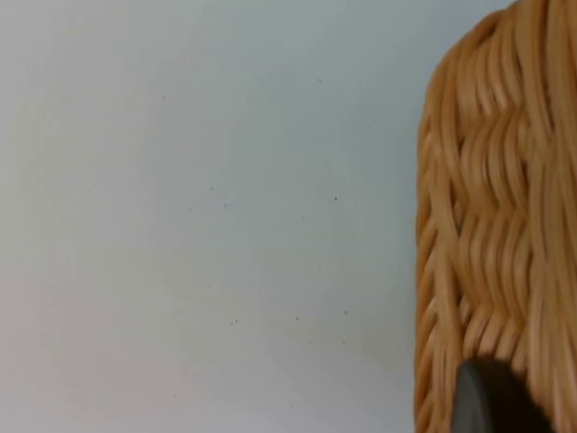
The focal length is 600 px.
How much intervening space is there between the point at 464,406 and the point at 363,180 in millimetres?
226

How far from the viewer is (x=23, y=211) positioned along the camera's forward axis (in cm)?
24.8

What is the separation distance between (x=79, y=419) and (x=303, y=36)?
0.22 meters

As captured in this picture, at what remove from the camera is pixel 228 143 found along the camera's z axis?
0.30m

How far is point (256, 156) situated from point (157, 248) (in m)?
0.07

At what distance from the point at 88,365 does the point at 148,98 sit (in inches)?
4.71

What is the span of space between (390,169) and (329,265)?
0.227 feet

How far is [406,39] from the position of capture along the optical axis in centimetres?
36.3

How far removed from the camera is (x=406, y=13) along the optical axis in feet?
1.20

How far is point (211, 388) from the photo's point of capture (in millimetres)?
275

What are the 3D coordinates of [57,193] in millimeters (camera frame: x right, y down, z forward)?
(-96, -10, 256)

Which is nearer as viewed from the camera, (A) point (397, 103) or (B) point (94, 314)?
(B) point (94, 314)

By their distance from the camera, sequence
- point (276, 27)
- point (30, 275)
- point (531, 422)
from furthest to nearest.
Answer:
point (276, 27) → point (30, 275) → point (531, 422)

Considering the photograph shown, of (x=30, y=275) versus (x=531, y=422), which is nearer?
(x=531, y=422)

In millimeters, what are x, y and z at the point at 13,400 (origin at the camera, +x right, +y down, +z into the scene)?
(-106, 71, 237)

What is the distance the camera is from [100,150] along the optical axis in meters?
0.27

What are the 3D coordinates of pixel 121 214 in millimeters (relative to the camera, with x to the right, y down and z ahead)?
(-73, -1, 267)

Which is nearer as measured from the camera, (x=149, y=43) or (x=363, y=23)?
(x=149, y=43)

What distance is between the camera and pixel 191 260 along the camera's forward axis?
0.912ft

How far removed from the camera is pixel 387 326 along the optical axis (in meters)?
0.33

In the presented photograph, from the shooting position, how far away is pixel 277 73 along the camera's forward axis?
31.4 centimetres

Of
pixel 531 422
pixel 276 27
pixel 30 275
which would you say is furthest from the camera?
pixel 276 27

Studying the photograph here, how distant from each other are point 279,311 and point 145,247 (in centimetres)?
7.2
